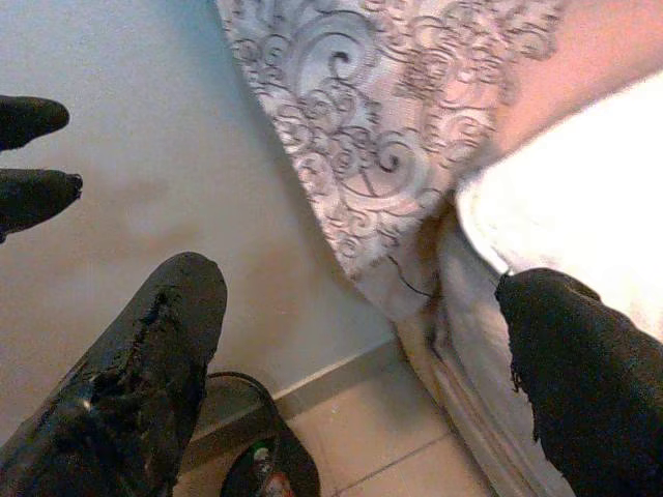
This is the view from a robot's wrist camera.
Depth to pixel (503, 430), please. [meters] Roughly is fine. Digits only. 0.47
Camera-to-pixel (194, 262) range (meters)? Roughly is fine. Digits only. 0.09
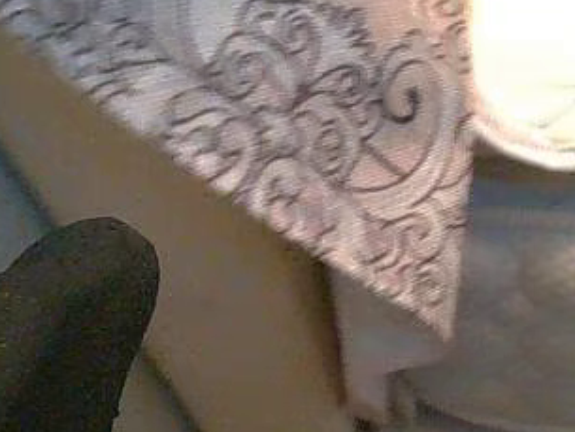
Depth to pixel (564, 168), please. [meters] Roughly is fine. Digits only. 0.36
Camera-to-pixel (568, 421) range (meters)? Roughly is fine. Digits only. 0.52
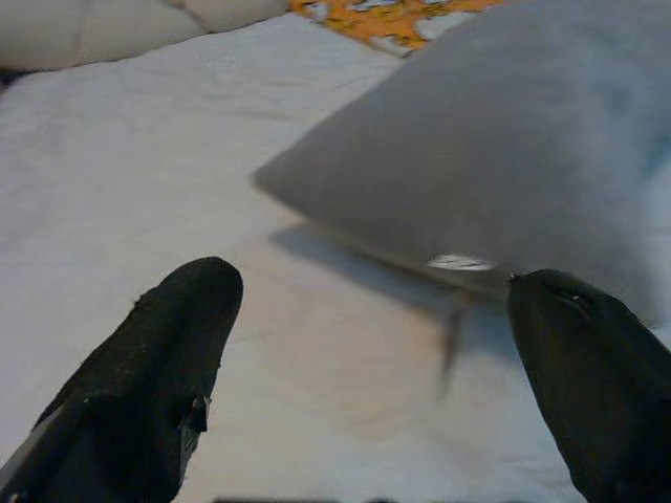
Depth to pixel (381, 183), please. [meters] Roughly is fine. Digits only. 0.27
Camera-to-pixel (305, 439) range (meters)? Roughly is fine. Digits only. 0.26
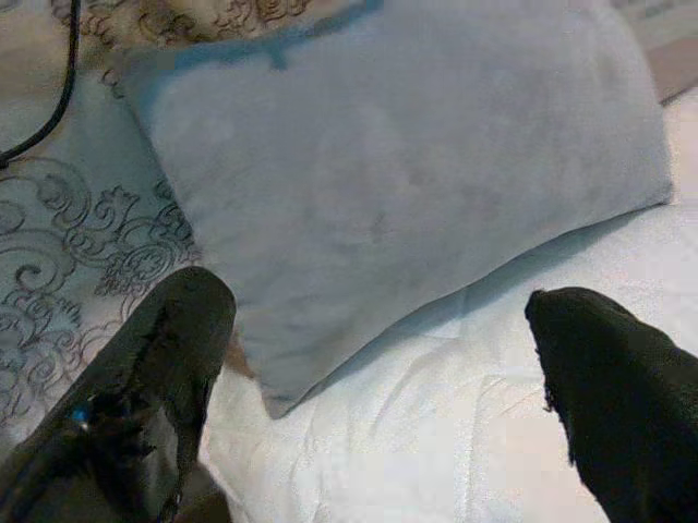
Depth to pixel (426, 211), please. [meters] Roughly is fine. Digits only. 0.29
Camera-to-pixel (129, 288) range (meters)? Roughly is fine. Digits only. 0.29
